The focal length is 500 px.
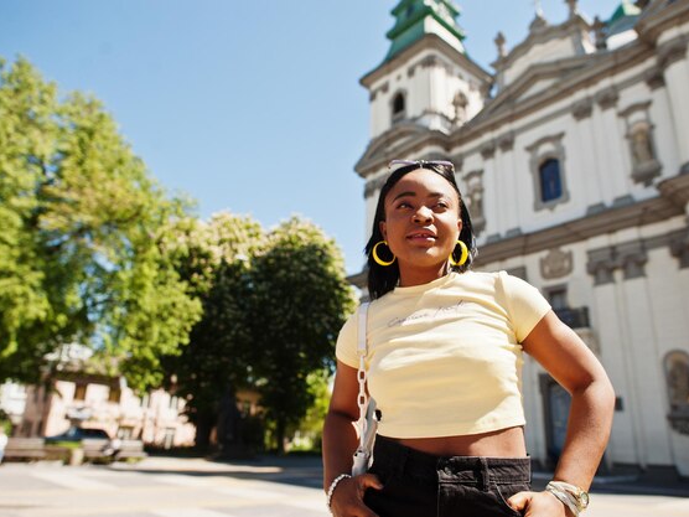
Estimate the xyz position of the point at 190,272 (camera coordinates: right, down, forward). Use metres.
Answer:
(-7.81, 0.69, 25.17)

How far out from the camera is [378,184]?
89.0ft

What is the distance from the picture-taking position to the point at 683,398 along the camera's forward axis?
50.8ft

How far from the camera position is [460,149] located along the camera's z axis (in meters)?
25.6

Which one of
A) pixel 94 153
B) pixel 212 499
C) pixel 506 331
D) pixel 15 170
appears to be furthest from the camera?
pixel 94 153

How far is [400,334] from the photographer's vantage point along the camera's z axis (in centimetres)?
175

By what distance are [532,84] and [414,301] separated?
24716 millimetres

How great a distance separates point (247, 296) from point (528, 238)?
1398cm

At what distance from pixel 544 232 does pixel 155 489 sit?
16337mm

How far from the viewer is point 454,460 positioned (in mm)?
1439

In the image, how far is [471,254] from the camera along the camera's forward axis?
2095 millimetres

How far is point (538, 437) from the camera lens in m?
18.4

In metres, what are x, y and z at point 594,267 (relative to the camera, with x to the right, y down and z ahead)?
(9.32, 0.32, 18.47)

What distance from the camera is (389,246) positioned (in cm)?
192

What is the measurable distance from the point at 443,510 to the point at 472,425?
0.82ft

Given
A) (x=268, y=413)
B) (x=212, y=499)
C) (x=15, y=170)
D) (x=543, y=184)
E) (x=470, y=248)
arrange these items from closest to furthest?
1. (x=470, y=248)
2. (x=212, y=499)
3. (x=15, y=170)
4. (x=543, y=184)
5. (x=268, y=413)

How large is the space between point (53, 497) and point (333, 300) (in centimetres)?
1839

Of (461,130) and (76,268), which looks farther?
(461,130)

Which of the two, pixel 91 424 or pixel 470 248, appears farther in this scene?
pixel 91 424

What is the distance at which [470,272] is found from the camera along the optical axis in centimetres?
190

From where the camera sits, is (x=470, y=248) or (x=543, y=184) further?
(x=543, y=184)

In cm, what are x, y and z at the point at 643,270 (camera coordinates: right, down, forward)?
(1054, 44, 1742)

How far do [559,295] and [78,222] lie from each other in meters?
17.2
